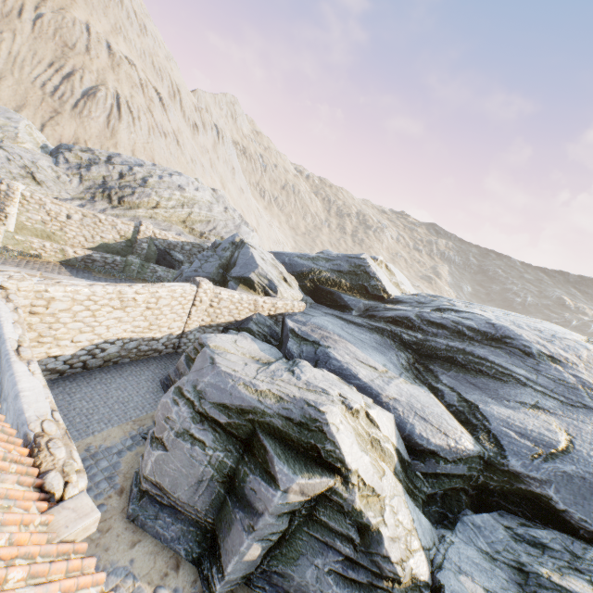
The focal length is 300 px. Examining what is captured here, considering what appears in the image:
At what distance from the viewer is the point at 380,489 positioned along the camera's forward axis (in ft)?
21.2

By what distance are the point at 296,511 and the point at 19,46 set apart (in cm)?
6536

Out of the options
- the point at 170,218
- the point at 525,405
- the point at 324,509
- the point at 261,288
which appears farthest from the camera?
the point at 170,218

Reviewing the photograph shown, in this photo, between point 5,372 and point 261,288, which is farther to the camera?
point 261,288

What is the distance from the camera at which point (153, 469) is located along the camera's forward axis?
6.30 m

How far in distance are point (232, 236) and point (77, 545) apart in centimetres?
1662

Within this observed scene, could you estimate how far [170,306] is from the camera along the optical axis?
11.1m

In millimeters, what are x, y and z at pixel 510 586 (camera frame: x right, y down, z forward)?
(4485, 6081, 6227)

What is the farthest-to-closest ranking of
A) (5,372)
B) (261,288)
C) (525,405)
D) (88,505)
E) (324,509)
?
1. (261,288)
2. (525,405)
3. (324,509)
4. (5,372)
5. (88,505)

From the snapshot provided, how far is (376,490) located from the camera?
6.36m

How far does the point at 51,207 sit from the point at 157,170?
1361cm

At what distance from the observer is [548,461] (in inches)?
303

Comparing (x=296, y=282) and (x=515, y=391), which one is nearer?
(x=515, y=391)

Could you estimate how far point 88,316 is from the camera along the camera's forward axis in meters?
8.69

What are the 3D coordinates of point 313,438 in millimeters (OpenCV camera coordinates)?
(365, 3032, 6320)

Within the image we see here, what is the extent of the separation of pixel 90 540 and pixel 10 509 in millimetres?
4021

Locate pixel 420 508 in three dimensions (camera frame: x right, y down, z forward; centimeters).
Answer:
(329, 563, 789)

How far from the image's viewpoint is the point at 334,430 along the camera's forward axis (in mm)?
6289

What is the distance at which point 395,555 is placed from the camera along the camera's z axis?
5863 millimetres

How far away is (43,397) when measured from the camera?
15.0 feet

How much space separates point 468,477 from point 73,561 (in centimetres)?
919

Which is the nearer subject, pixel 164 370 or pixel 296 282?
pixel 164 370

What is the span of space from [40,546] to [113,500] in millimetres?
4661
